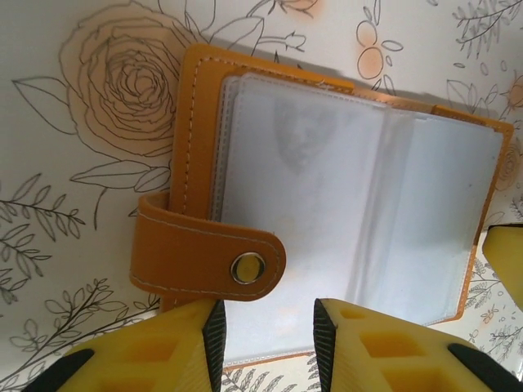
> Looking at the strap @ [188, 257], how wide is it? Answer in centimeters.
Best guess: 2.3 cm.
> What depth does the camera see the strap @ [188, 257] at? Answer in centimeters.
It's roughly 8.0 cm from the lens.
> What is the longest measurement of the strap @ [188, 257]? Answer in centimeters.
It's about 4.0 cm long.
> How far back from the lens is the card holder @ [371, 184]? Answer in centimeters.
11.5 cm from the camera.
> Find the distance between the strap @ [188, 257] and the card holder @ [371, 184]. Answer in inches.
Just about 2.8 in.
